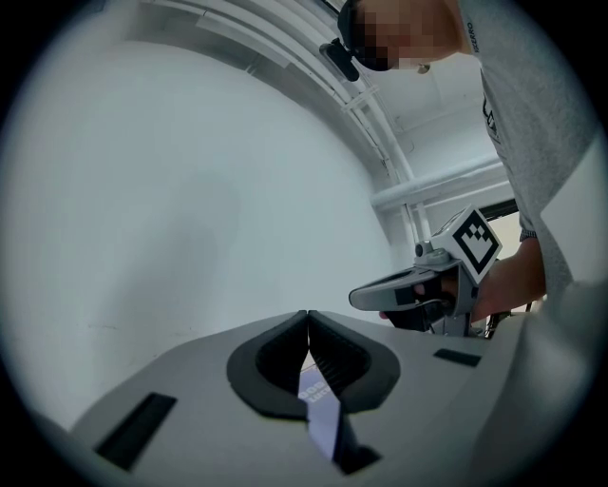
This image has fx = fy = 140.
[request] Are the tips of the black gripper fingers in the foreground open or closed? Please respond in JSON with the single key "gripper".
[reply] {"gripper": "closed"}
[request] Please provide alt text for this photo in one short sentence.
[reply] A fisheye view past black gripper fingers shows a person in a grey shirt holding a handheld device with a black-and-white patterned marker.
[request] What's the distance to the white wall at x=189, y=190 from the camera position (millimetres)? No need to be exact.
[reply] roughly 345 millimetres
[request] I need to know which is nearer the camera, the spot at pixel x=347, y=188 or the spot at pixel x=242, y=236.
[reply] the spot at pixel x=242, y=236
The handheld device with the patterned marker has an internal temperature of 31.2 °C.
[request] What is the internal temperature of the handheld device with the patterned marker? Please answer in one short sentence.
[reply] The internal temperature of the handheld device is 31.2 °C.
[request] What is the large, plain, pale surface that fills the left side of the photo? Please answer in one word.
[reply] Wall
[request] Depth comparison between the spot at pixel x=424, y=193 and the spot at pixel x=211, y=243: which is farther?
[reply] the spot at pixel x=424, y=193
